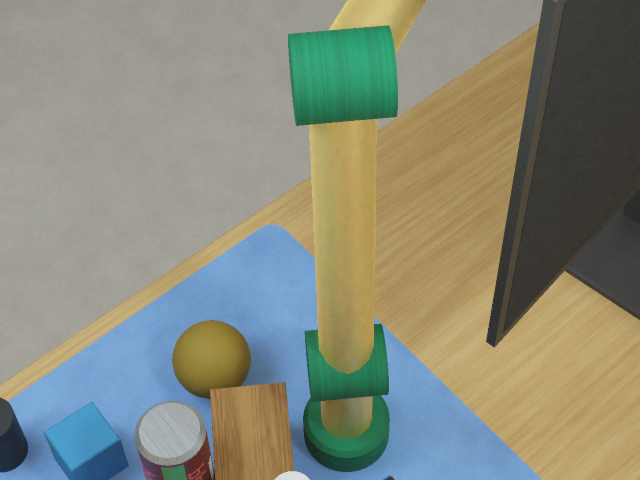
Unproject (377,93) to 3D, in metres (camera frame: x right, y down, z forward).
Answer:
(0.033, -0.084, 0.761)

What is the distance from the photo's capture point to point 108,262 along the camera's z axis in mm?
2094

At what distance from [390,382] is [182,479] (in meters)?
0.236

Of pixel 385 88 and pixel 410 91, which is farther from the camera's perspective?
pixel 410 91

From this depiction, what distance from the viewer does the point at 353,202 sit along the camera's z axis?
2.768ft

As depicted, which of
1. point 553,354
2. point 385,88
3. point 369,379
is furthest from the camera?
point 553,354

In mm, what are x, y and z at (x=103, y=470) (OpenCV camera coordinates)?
(-177, 188, 1088)

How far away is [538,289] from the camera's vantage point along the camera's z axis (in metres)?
1.005

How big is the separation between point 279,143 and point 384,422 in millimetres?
1179

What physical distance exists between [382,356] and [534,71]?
31.5 cm

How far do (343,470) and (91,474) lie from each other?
0.674ft

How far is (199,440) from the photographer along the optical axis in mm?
979

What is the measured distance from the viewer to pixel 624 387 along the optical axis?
1.148 metres

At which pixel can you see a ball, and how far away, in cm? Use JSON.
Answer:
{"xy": [211, 357], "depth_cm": 109.9}

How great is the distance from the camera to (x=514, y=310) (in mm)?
984

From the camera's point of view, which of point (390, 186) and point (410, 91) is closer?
point (390, 186)

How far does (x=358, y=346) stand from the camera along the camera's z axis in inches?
38.32

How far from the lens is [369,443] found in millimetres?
1083
